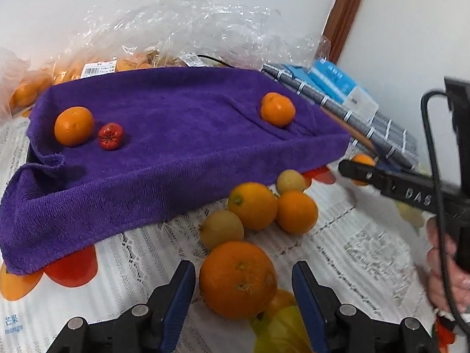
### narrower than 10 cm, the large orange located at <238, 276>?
yes

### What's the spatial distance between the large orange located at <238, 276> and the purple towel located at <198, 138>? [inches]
About 6.1 in, straight-line.

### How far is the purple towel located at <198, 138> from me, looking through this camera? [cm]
21.5 cm from the camera.

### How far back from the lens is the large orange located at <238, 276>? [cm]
About 10.4 cm.

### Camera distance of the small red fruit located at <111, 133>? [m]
Close to 0.163 m.

